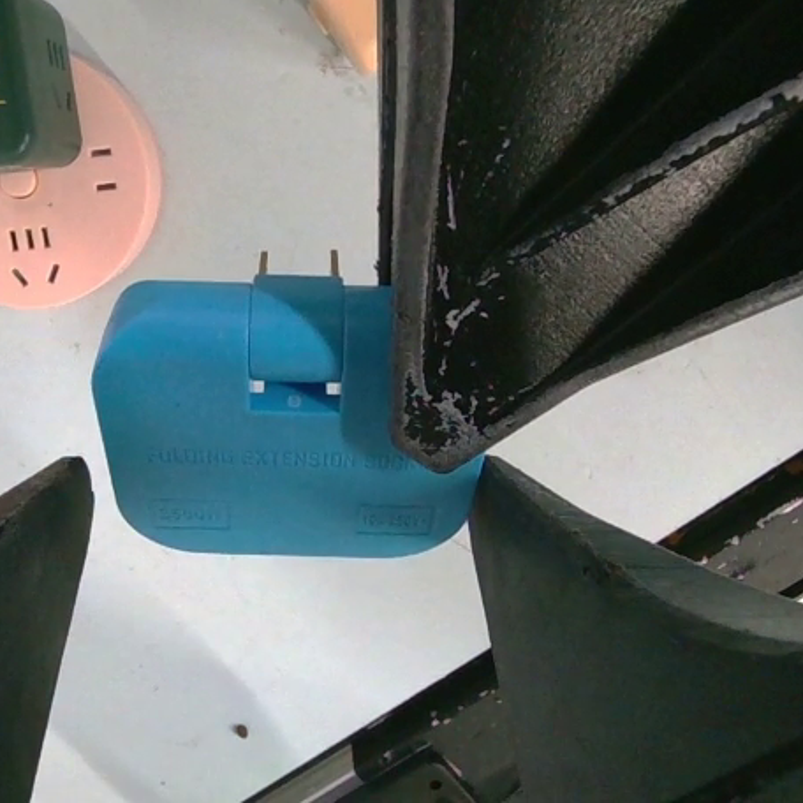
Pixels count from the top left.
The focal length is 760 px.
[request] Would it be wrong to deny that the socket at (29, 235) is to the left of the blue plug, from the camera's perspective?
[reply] yes
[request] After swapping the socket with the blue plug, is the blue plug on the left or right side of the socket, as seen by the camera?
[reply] left
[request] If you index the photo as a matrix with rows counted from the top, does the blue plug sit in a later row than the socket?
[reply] yes
